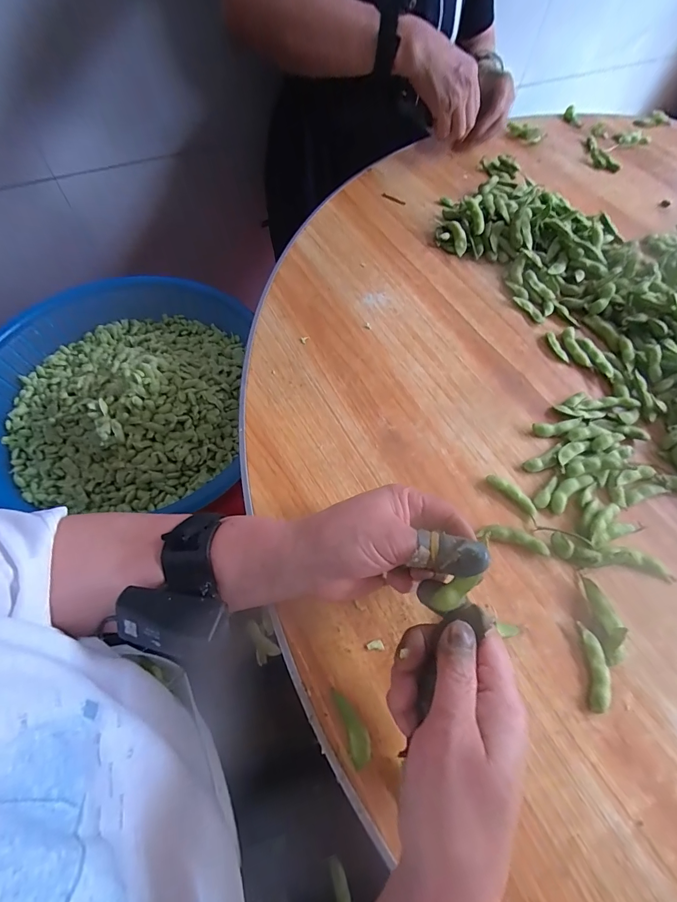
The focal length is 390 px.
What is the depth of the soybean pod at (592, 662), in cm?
28.0
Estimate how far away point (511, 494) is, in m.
0.334
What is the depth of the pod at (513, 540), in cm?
32.0
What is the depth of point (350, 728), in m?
0.254
